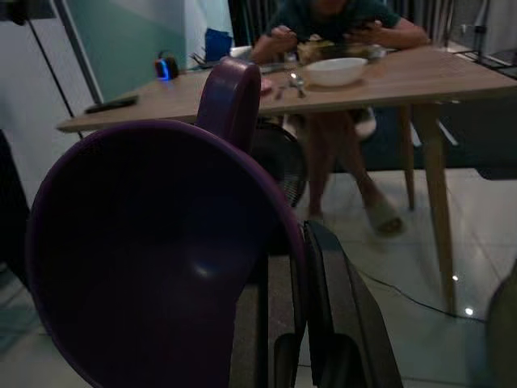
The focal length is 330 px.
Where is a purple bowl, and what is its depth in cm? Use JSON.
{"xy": [162, 251], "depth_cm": 13.6}
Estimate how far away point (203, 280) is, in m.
0.137
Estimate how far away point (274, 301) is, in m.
0.070
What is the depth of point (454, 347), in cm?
87.3
